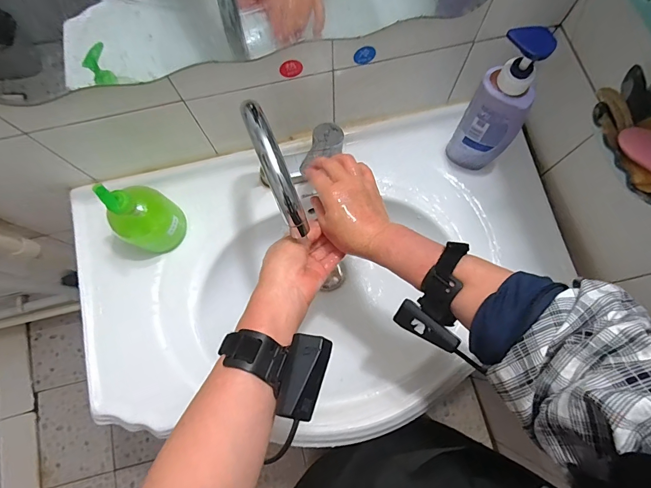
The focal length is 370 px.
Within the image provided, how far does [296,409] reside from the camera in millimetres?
312

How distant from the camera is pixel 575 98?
0.530 m

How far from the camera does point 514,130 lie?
0.503m

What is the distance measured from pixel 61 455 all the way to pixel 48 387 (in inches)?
9.00

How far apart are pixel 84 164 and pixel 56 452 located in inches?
45.64

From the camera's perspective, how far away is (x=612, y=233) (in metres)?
0.503

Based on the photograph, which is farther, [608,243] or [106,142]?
[106,142]

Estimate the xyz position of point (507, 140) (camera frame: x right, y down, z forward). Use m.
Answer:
(0.267, -0.152, 0.529)

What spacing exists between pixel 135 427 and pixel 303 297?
36.2 cm

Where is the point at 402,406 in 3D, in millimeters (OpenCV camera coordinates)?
(114, 237, 535)

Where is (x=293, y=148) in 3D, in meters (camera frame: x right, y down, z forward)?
(-0.054, -0.165, 0.637)

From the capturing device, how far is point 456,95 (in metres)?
0.631

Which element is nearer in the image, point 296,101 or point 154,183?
point 296,101

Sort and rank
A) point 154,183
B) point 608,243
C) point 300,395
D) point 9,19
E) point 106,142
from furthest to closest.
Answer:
point 9,19 > point 154,183 > point 106,142 > point 608,243 > point 300,395

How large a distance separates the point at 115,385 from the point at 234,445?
360 millimetres

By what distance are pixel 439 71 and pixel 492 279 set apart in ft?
1.408

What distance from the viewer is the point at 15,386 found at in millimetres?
1269

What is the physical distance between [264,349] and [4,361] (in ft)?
4.650

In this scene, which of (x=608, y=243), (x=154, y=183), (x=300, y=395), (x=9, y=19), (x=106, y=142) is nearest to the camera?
(x=300, y=395)

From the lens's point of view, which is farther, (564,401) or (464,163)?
(464,163)

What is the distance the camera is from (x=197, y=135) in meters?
0.617

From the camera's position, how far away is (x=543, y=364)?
0.901ft

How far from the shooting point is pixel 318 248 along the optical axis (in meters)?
0.484
